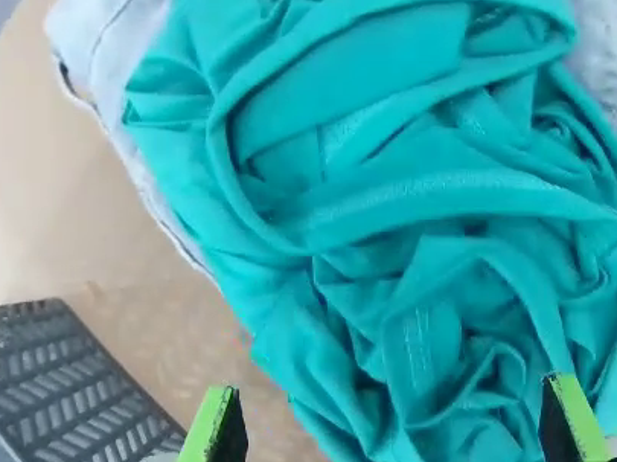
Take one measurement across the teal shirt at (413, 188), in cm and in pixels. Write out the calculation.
Actual size ≈ 14.2 cm
Edges: (240, 318), (567, 73)
Apparent size = sqrt((567 - 240)^2 + (318 - 73)^2) = 409 px
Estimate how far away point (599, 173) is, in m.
0.170
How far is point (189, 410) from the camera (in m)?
0.318
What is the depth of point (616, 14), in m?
0.171
